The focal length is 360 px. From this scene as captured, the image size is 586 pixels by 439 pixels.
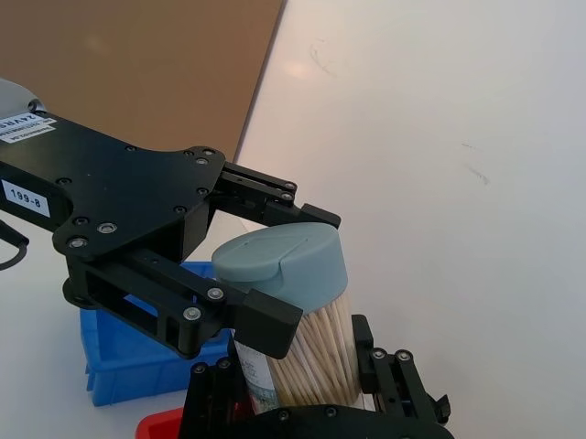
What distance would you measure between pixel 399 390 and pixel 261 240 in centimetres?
7.6

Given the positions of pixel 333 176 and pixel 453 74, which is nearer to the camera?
pixel 453 74

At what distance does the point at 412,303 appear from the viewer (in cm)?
47.6

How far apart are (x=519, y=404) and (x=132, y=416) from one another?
1.332 feet

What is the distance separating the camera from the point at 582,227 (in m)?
0.330

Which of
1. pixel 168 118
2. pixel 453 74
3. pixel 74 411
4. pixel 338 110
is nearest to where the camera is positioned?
pixel 74 411

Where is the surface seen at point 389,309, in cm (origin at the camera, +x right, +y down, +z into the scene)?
(13.8, 12.6, 50.6)

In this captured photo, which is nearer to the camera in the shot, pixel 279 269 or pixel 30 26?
pixel 279 269

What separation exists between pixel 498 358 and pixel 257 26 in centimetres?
72.7

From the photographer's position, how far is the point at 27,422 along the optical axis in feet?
1.142

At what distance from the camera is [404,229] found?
493 mm

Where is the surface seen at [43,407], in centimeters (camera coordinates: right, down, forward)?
(-25.2, 19.1, 36.4)

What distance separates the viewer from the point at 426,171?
469mm

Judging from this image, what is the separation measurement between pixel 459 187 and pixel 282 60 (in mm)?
500

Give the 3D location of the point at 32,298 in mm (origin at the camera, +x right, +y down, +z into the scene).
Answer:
(-344, 105, 474)

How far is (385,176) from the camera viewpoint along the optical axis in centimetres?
52.5

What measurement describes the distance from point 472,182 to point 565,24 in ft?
0.564

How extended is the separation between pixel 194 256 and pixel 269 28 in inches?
19.84

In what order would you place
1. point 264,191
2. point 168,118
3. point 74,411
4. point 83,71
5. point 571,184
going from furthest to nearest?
point 168,118 > point 83,71 > point 74,411 > point 571,184 > point 264,191

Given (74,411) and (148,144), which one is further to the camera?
(148,144)

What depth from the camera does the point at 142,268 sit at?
0.368 ft

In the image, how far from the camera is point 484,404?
392mm

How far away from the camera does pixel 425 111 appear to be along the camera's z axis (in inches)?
18.70
